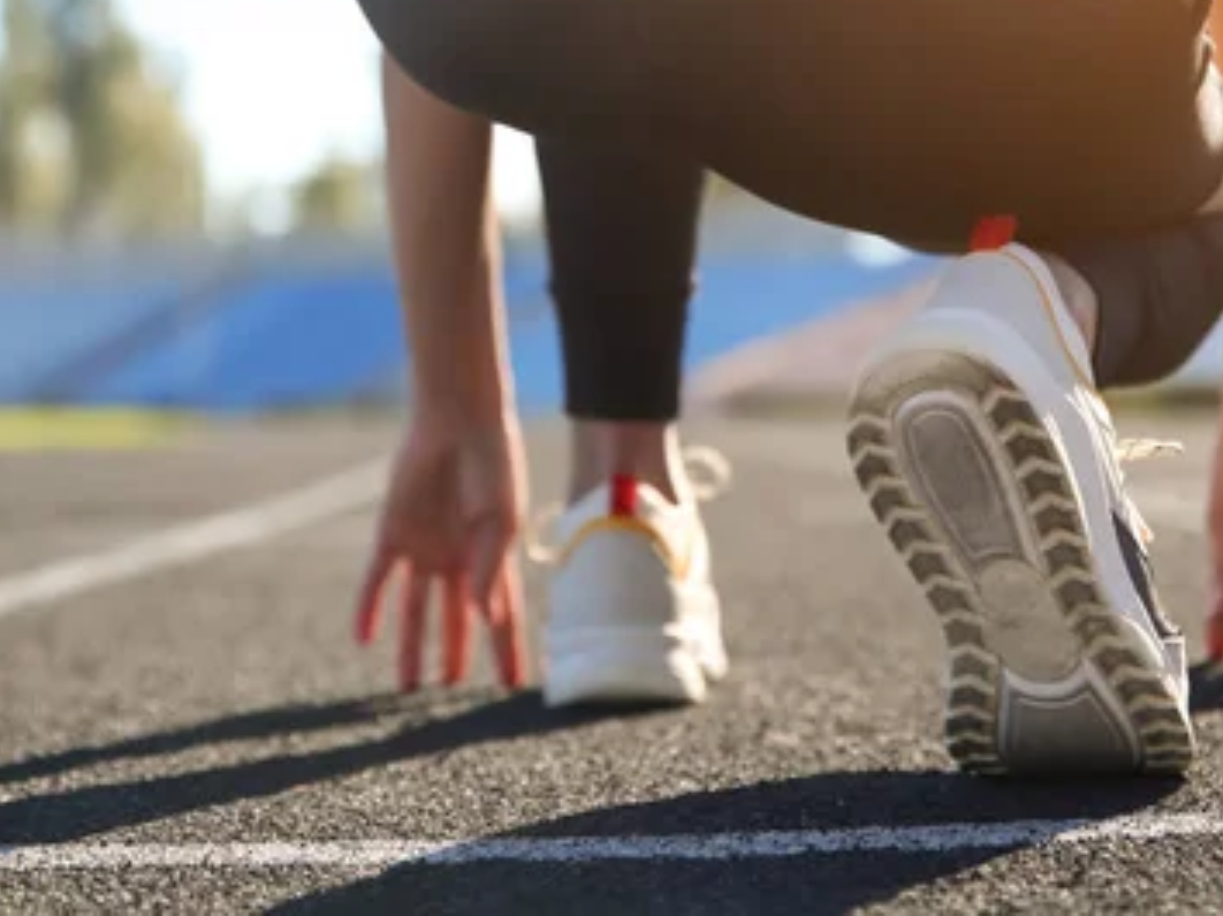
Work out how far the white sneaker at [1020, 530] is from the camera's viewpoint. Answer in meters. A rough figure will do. 1.4 m
